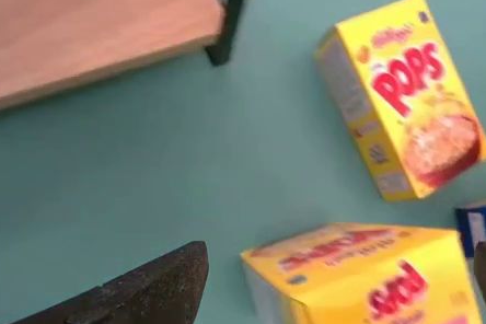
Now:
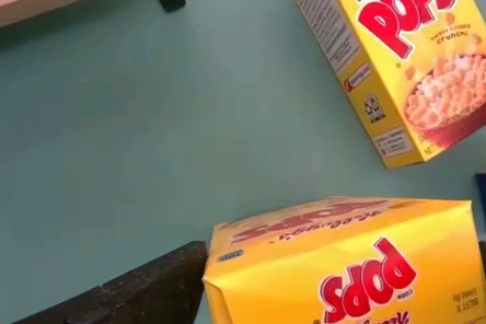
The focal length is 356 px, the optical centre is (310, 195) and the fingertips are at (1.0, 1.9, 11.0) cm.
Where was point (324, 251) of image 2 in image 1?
[367, 273]
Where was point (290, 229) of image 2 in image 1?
[329, 257]
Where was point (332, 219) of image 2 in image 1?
[358, 247]
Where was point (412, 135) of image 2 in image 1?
[409, 177]
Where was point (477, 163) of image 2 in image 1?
[456, 199]
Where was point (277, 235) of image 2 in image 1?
[323, 263]
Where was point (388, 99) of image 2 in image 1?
[392, 148]
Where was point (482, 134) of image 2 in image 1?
[461, 177]
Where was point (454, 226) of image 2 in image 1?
[451, 250]
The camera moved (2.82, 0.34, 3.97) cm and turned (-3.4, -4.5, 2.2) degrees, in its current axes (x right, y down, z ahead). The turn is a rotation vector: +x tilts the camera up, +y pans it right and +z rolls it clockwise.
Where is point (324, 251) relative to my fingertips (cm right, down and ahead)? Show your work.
In image 1: (367, 273)
Lens distortion: small
Without the rotation = (367, 273) rotated by (3.4, 4.5, -2.2) degrees = (398, 249)
Shift in x = 398 - 324 = 74 px
Pixels from centre = 398 - 310 = 88 px
Depth = (focal length * move right - pixels from centre * move ahead) / shift = (356 * 2.82 - 88 * 3.97) / 74 = (1003.92 - 349.36) / 74 = 654.56 / 74 = 8.8 cm
Right of the camera = (x - centre x) * depth / focal length = (324 - 310) * 8.8 / 356 = 0.3 cm
Down from the camera = (y - centre y) * depth / focal length = (251 - 195) * 8.8 / 356 = 1.4 cm
From the fingertips = (right, down, depth) - fingertips = (0.3, 1.4, 8.8) - (1.0, 1.9, 11.0) = (-0.7, -0.5, -2.2) cm
If I closed now, would that point be between the fingertips? maybe
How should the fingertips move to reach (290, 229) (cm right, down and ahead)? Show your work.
In image 1: (329, 257)
Lens distortion: small
Without the rotation = (329, 257) rotated by (3.4, 4.5, -2.2) degrees = (359, 235)
Shift in x = 359 - 290 = 69 px
Pixels from centre = 359 - 310 = 49 px
Depth = (focal length * move right - pixels from centre * move ahead) / shift = (356 * 2.82 - 49 * 3.97) / 69 = (1003.92 - 194.53) / 69 = 809.39 / 69 = 11.7 cm
Right of the camera = (x - centre x) * depth / focal length = (290 - 310) * 11.7 / 356 = -0.7 cm
Down from the camera = (y - centre y) * depth / focal length = (229 - 195) * 11.7 / 356 = 1.1 cm
From the fingertips = (right, down, depth) - fingertips = (-0.7, 1.1, 11.7) - (1.0, 1.9, 11.0) = (-1.7, -0.8, 0.7) cm
If I closed now, would that point be between the fingertips? maybe
